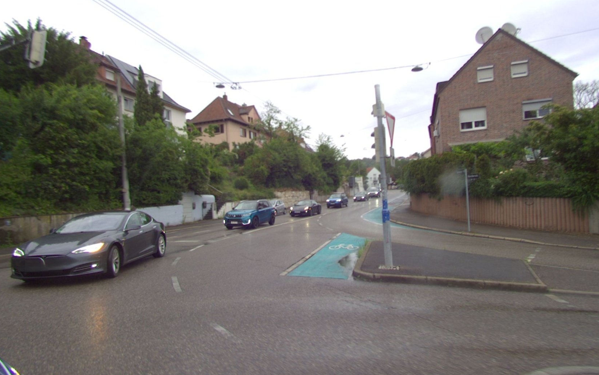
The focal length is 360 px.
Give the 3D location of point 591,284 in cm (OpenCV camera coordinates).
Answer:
(615, 199, 760)

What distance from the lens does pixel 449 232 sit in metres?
19.4

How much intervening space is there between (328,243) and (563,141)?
11.6 metres

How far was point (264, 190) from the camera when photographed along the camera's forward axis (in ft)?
148

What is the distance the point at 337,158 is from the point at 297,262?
57.9 metres

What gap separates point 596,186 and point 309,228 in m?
14.7

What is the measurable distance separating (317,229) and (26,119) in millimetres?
16135

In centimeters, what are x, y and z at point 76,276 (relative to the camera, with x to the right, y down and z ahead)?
(-458, 177, 737)

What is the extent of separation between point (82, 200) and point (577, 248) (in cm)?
2317

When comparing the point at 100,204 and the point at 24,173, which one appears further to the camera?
the point at 100,204

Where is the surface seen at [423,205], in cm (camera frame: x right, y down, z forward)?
(926, 130, 2705)

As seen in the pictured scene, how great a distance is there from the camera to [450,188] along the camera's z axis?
22.7 meters

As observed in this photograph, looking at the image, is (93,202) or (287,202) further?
(287,202)

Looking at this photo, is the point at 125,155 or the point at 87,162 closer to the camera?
the point at 87,162

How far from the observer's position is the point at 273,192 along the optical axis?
46.7m

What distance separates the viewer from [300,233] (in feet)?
66.2

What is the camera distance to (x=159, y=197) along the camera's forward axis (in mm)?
24657

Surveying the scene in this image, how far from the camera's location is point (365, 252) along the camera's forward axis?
12303 millimetres

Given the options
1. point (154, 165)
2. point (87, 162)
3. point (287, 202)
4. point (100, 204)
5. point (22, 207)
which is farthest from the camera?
point (287, 202)

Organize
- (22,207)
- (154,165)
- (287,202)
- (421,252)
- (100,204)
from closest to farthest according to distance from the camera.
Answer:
1. (421,252)
2. (22,207)
3. (100,204)
4. (154,165)
5. (287,202)

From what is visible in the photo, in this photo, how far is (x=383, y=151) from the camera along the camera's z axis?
7956 millimetres

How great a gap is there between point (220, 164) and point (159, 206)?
19.3 m

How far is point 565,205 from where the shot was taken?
16979mm
